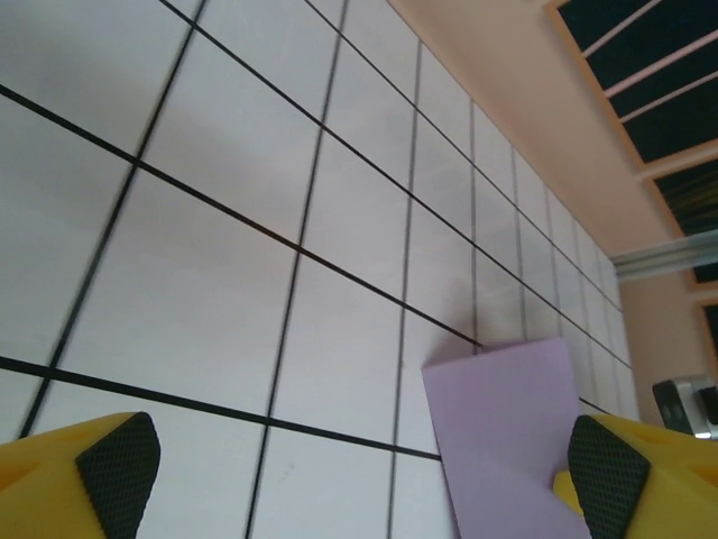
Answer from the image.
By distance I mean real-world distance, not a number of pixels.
How far from the point at (507,301) is the point at (614,16)?
Answer: 0.316 m
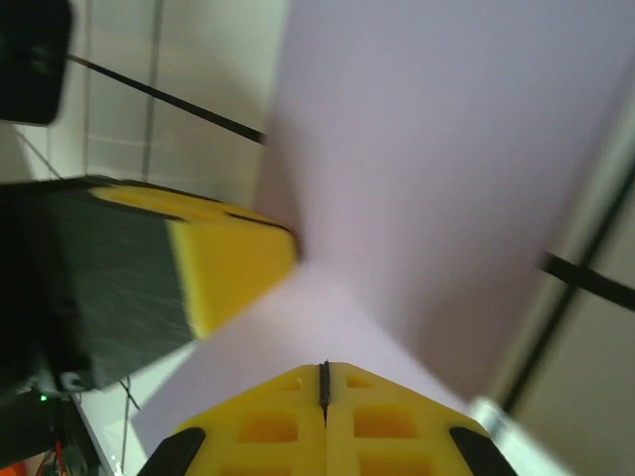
How far from the point at (399,371) is the point at (38,240)?
Answer: 0.107 m
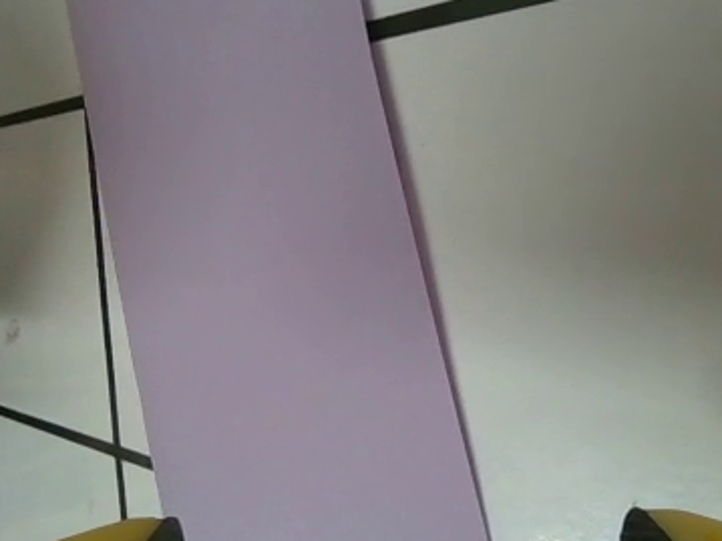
How far from the point at (497,107) is the point at (425,123)?
Answer: 0.015 m
